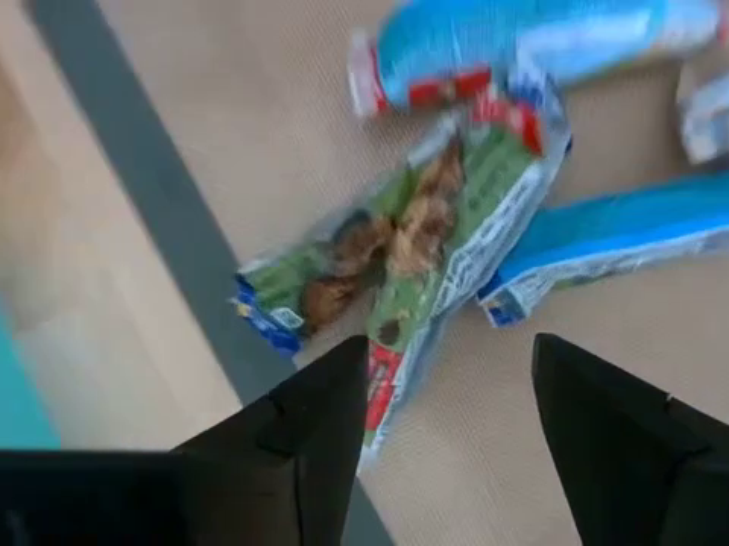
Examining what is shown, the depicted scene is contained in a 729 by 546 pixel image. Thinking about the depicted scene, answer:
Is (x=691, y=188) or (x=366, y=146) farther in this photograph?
(x=366, y=146)

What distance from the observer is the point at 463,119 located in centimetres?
16.0

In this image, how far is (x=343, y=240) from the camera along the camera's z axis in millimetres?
161

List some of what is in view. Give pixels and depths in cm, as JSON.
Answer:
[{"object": "green-and-red bar", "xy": [401, 241], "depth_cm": 15.2}]

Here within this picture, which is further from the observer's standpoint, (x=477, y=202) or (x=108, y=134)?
(x=108, y=134)

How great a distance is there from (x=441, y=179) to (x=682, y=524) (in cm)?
11.4

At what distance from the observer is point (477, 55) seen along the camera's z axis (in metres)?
0.160

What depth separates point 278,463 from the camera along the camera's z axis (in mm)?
57

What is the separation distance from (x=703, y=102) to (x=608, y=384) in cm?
13.3

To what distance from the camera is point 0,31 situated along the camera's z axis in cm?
21.5

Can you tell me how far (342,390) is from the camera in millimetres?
81

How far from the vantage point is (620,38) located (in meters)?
0.157

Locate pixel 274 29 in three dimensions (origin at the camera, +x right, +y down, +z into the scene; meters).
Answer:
(-0.035, -0.096, 0.198)

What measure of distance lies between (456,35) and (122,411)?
188 mm

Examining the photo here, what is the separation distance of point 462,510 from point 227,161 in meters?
0.162

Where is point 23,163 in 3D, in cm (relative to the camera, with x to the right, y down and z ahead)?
(-13.8, -4.5, 21.2)

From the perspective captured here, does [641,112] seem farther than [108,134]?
No

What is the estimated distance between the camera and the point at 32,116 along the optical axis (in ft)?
0.695
